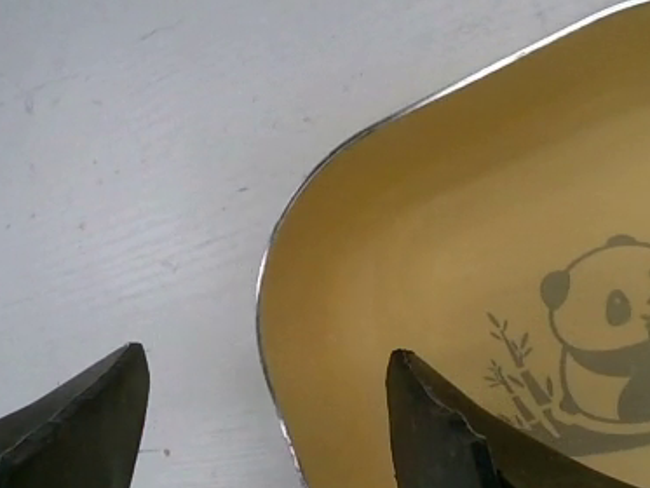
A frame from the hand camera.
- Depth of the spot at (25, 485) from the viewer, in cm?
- 7.8 centimetres
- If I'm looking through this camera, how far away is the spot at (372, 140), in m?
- 0.158 metres
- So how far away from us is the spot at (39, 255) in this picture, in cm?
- 24.4 centimetres
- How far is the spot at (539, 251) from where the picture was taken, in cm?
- 17.2 centimetres
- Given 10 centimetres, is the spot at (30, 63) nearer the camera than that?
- no
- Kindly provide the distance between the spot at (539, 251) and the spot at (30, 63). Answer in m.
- 0.184 metres
